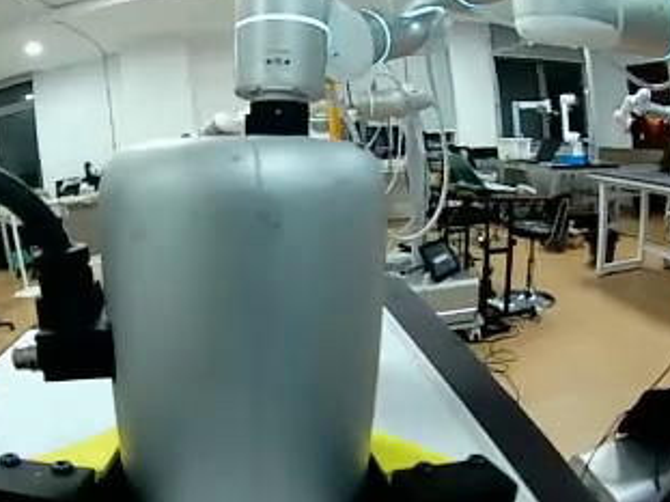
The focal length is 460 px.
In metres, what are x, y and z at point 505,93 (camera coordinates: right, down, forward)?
(2.249, -1.991, 5.340)

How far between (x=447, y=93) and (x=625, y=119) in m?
2.79

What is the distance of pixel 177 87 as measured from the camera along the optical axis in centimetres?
484.9

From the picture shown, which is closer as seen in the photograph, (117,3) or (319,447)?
(319,447)

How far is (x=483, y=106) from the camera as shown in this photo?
5362mm

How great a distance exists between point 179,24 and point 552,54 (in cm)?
474.2

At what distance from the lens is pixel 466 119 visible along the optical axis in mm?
5369

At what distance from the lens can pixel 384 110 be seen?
212.4 centimetres

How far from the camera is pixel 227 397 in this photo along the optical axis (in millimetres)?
71

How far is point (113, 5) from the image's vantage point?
10.919 ft

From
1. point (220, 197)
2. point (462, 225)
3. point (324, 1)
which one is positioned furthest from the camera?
point (462, 225)

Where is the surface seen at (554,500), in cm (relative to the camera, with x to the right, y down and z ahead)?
(17.6, 18.2, 27.8)

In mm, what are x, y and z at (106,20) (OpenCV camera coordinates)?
(-2135, -2329, 3663)

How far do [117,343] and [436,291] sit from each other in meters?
2.22

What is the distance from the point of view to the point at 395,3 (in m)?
0.76

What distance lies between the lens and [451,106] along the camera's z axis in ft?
17.45

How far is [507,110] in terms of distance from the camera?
5.40 metres

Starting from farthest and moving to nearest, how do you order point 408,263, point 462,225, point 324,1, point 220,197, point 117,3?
point 117,3 → point 462,225 → point 408,263 → point 324,1 → point 220,197

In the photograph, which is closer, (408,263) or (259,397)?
(259,397)

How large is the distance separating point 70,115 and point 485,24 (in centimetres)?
538.1

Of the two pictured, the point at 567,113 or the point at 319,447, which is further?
the point at 567,113

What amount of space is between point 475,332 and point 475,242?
94.6 centimetres

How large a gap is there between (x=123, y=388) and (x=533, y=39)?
59.0 cm
